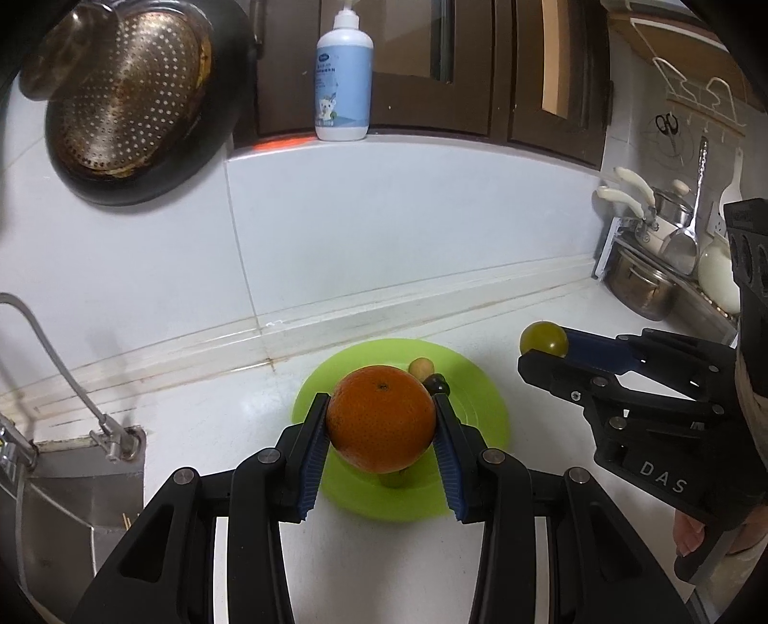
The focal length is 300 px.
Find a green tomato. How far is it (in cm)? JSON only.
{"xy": [545, 336], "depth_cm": 13.2}
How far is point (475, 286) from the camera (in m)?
0.43
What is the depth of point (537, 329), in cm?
13.7
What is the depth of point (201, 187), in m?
0.22
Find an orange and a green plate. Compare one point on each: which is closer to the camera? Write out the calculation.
Orange: at (379, 416), depth ≈ 9.0 cm
Green plate: at (355, 490), depth ≈ 22.1 cm
Comparison: 9.0 < 22.1
Answer: orange
